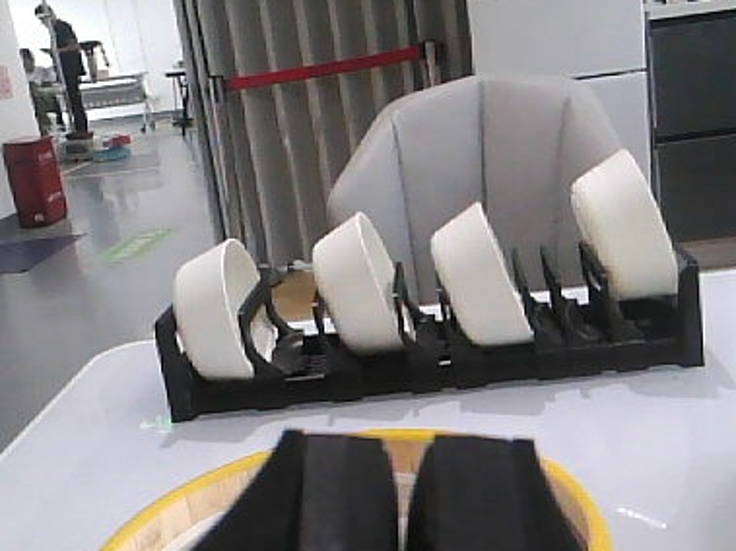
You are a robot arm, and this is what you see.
Tell me the distance from the viewpoint to the point at [426, 381]. Report lengths in centimeters. Just the number. Answer: 70.5
Tell me the distance from the viewpoint to the point at [381, 191]. Report lengths in centimeters. Just the number. Answer: 156.0
Tell me the distance from the viewpoint to the point at [694, 520]. Report lengths in centimeters. Just the number. Answer: 49.1
Tell me the distance from the viewpoint to the point at [601, 476]. Report lengths in centimeters. Just the number. Answer: 55.1
Tell me the distance from the viewpoint to the point at [490, 125]. Report lengths in centimeters. Just the number. Answer: 156.7
Tell me the distance from the viewpoint to the point at [498, 412]. Report lengths in centimeters. Just the number. Answer: 65.9
What's the range from the camera to the point at [569, 414] in centimeters? Just the number. Answer: 63.8
Length of the straight line joining the point at [601, 476] and the point at [694, 520] in centimeters? Just the number. Answer: 7.0
